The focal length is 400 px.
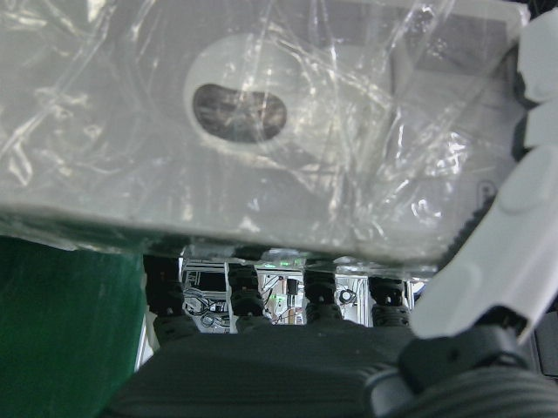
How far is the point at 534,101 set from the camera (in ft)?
0.329

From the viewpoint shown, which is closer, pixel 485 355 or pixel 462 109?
pixel 485 355

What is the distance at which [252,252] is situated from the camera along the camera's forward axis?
119 mm

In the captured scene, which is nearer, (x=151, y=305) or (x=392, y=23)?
(x=392, y=23)

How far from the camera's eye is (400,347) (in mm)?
100

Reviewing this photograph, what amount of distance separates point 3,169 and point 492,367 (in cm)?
11.8

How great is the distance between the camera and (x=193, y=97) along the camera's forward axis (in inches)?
4.30

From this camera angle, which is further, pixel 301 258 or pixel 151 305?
pixel 151 305

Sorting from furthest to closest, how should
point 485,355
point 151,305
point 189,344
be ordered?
point 151,305 → point 189,344 → point 485,355

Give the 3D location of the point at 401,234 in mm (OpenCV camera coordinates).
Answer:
(33, 6, 110)

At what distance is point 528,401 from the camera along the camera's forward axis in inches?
2.92

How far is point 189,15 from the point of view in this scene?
0.110 m

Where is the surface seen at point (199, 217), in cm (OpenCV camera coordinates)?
(-2.1, 0.1, 10.7)

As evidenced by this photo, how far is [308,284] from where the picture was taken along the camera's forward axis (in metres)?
0.208

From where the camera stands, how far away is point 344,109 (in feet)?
0.369

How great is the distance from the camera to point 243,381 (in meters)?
0.090

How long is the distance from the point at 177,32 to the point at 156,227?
53mm

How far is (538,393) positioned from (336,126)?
0.076m

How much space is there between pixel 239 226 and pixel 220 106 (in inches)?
1.29

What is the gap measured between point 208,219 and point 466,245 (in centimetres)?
6.3

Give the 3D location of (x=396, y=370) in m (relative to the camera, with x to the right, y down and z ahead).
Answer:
(0.026, 0.036, 0.091)

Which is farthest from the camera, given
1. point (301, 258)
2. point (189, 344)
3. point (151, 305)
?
point (151, 305)
